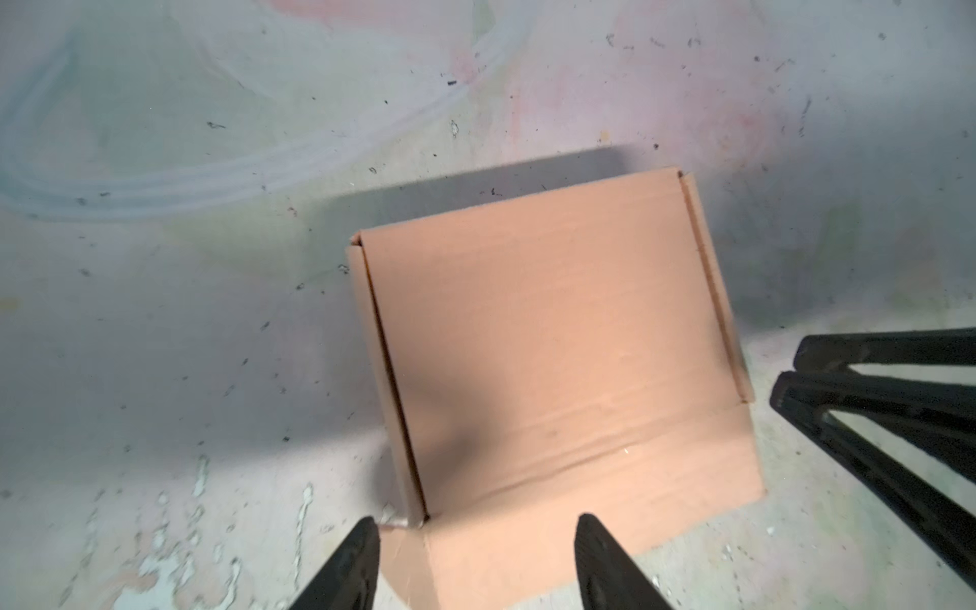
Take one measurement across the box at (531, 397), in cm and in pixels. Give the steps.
True size ≈ 15.2 cm
Edge pixels: (387, 428), (740, 354)
Size in pixels = √((740 − 387)² + (428 − 354)²) = 361 px
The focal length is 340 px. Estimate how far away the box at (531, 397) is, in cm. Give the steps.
Depth = focal length × true size ÷ size in pixels = 340 × 15.2 ÷ 361 = 14.3 cm
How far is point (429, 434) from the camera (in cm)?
12.6
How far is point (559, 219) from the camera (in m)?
0.142
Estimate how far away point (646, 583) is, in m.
0.066
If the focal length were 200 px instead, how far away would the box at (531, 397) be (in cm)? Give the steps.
Depth = focal length × true size ÷ size in pixels = 200 × 15.2 ÷ 361 = 8.4 cm
